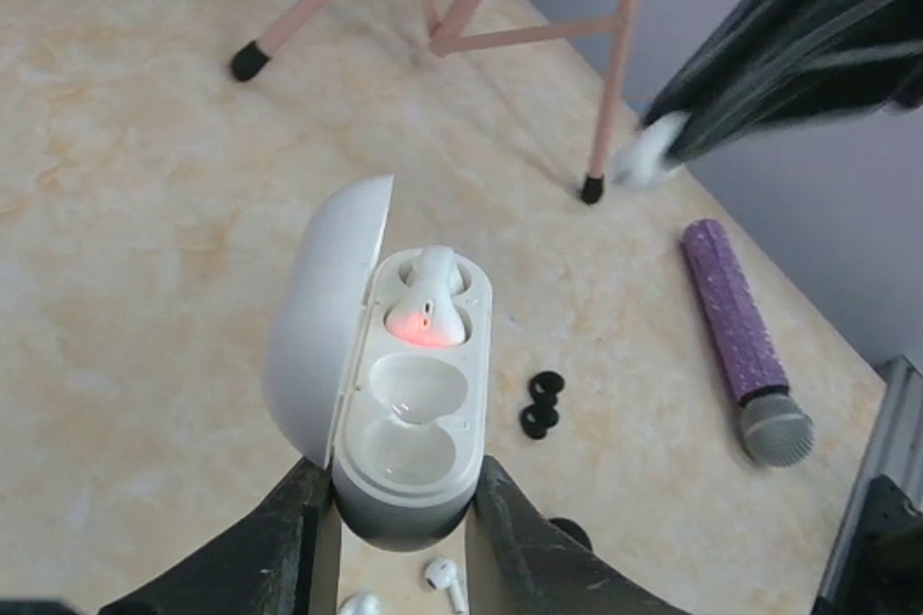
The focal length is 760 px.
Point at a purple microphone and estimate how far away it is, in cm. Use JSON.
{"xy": [776, 428], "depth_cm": 57.7}
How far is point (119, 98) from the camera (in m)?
0.470
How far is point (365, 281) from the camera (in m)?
0.127
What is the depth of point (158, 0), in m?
0.529
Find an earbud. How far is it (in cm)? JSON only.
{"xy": [426, 323], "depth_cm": 13.3}
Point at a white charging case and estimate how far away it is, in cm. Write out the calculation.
Position in the image: (373, 398)
Edge pixels: (264, 354), (488, 369)
Apparent size = sqrt((488 - 264)**2 + (369 - 354)**2) = 225 px
True size ~ 3.9 cm
Distance = focal length * true size / apparent size = 760 * 3.9 / 225 = 13.2 cm
